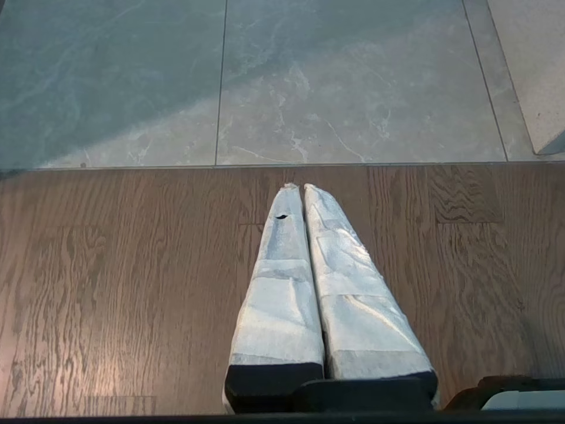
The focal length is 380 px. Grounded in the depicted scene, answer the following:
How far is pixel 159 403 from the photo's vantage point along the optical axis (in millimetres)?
637

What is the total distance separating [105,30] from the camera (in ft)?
3.238

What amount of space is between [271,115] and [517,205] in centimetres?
55.0

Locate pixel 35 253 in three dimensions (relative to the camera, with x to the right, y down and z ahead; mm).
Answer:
(-493, 83, 734)

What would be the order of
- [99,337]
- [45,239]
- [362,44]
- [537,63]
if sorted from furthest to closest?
[362,44]
[537,63]
[45,239]
[99,337]

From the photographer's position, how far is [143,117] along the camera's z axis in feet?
2.864

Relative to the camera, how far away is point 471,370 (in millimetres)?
668

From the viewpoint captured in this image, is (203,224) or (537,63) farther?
(537,63)

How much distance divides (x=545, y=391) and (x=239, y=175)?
1.997 ft

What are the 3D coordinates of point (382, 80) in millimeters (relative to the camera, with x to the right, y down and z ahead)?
(234, -310, 920)

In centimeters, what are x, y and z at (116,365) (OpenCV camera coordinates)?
(-29.5, 27.3, 65.7)

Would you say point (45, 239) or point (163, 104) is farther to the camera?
point (163, 104)

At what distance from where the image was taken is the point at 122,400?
0.637 m

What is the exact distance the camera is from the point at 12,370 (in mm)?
652

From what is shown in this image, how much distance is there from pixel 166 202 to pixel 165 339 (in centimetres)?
27.3

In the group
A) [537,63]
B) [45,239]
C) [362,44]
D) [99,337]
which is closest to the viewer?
[99,337]

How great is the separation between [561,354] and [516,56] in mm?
644

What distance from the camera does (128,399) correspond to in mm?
638

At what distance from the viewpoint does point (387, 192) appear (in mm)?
800

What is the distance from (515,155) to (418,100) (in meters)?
0.237

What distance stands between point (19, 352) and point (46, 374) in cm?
6.8

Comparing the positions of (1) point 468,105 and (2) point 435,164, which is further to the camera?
(1) point 468,105

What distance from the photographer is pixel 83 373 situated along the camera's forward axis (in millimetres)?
651
